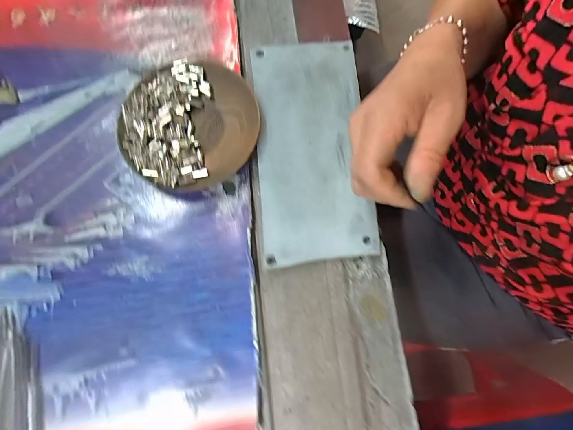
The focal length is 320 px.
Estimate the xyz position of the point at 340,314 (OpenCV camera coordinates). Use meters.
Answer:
(0.042, 0.078, 0.247)

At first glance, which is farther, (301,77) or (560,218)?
(301,77)

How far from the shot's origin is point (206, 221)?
26.3 centimetres

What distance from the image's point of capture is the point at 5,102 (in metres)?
0.282

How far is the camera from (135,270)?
0.826 feet

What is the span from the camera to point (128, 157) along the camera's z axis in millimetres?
260

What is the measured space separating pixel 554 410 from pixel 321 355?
36.6cm

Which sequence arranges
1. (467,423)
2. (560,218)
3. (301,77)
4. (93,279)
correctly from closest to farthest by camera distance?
(560,218), (93,279), (301,77), (467,423)

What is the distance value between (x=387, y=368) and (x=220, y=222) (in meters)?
0.173

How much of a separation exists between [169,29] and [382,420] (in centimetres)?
38.2

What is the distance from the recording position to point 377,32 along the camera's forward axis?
0.997m

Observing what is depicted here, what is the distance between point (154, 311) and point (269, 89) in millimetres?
211

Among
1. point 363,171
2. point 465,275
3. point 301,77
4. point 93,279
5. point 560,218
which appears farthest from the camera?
point 465,275

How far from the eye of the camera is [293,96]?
0.281 metres

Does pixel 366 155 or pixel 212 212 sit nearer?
pixel 366 155

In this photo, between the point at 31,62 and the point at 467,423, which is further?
the point at 467,423

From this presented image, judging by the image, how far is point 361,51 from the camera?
3.315ft

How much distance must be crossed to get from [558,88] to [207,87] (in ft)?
0.849

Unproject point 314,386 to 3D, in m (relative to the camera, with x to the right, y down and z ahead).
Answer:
(0.021, 0.128, 0.236)

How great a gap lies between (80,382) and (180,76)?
0.253 meters

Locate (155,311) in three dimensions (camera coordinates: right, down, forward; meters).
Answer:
(-0.102, 0.075, 0.245)

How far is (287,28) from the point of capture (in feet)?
1.005

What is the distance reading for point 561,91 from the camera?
0.206 metres
